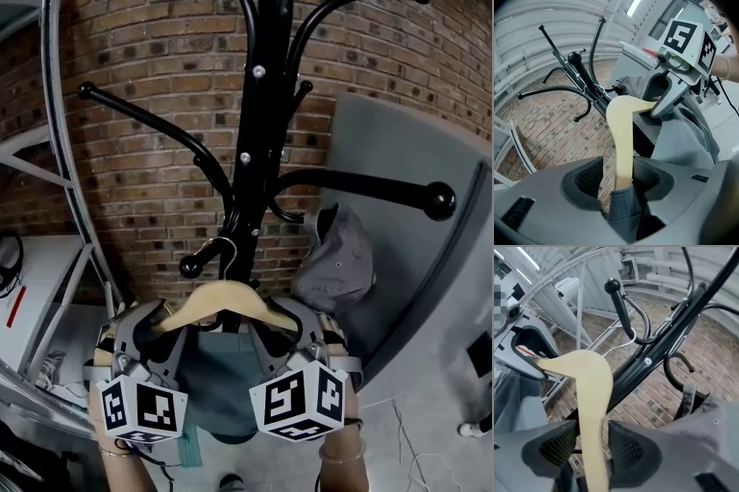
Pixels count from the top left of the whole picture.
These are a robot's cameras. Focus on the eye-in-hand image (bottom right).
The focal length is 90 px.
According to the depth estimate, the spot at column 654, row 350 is 0.153 m from the camera.
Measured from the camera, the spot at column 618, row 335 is 0.850 m away.
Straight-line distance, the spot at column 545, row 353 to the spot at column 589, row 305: 1.212 m.
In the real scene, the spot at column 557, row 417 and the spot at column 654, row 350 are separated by 0.877 m, point to point.
